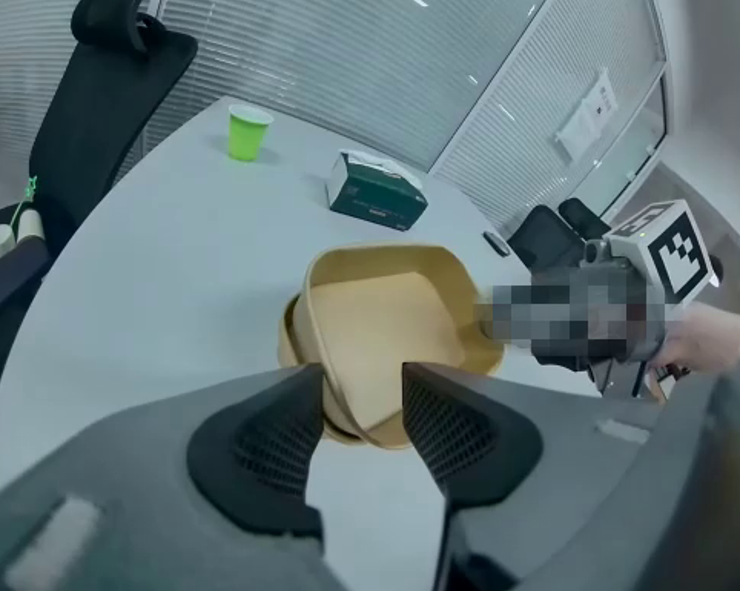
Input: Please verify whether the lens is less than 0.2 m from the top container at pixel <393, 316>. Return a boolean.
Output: true
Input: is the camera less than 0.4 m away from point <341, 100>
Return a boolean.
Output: false
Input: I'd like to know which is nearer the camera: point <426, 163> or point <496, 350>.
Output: point <496, 350>
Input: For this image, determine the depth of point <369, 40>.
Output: 0.420 m
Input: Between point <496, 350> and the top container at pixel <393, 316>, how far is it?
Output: 0.085 m
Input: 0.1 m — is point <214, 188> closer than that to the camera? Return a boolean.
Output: false
